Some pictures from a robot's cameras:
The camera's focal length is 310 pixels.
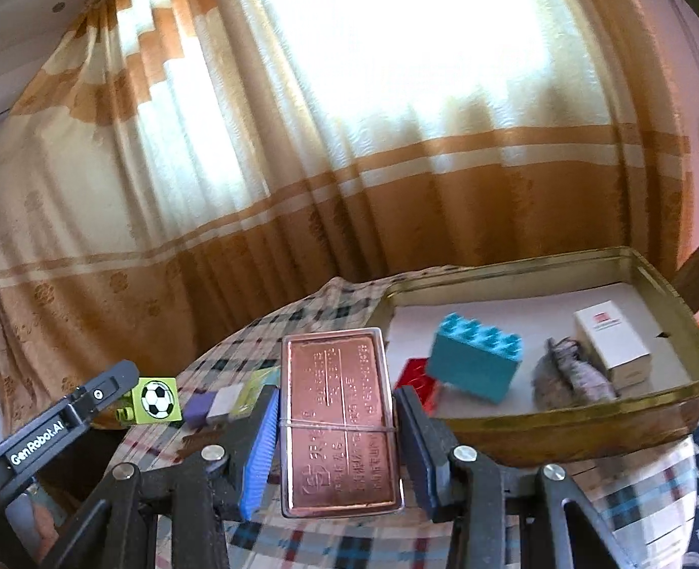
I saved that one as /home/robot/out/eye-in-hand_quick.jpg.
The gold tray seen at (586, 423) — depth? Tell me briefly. It's about 11.9 centimetres away.
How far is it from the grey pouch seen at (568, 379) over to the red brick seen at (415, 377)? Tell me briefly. Around 11.7 centimetres.
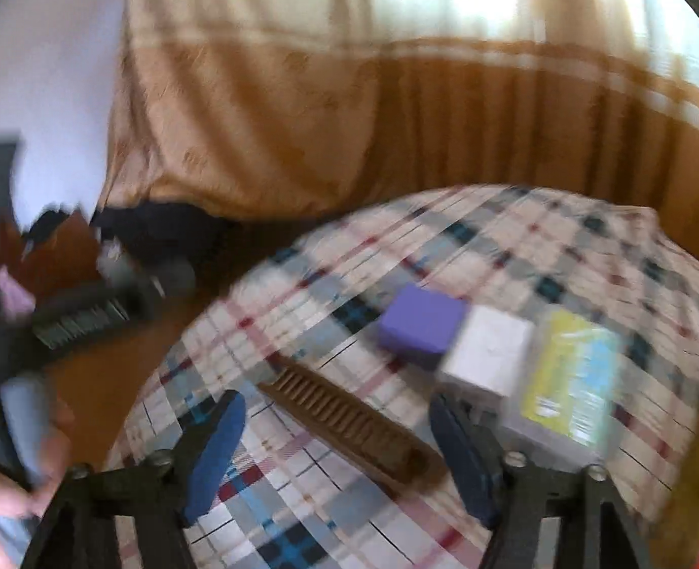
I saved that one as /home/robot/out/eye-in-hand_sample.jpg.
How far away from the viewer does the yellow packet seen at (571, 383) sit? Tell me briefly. Around 10.8 centimetres.
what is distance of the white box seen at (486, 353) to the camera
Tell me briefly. About 13.5 centimetres from the camera.
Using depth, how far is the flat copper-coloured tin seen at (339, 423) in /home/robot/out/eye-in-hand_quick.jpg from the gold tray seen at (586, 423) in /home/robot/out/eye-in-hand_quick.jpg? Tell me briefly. Roughly 13.6 centimetres in a straight line.
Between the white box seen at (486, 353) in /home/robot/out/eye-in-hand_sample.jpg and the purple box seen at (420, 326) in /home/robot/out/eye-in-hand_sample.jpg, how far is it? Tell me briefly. Estimated: 3.6 centimetres.
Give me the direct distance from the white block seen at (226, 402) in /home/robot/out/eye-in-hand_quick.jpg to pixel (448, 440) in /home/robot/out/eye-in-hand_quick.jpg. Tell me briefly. About 27.2 centimetres apart.
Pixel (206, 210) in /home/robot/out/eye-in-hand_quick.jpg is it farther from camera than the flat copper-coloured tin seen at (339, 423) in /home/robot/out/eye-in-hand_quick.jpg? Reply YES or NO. YES.
